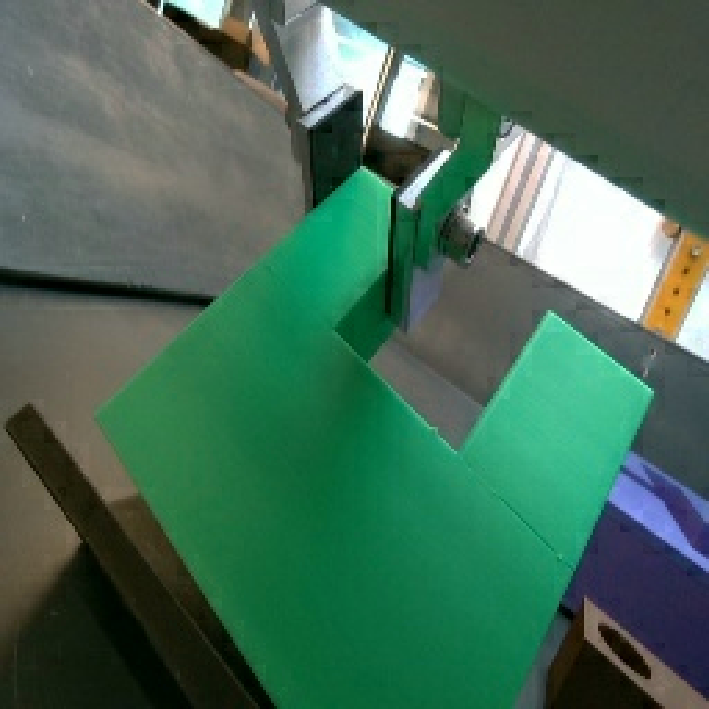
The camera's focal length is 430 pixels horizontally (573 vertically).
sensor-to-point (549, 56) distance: 6.3 centimetres.
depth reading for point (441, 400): 47.8 centimetres.
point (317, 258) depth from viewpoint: 12.9 centimetres.
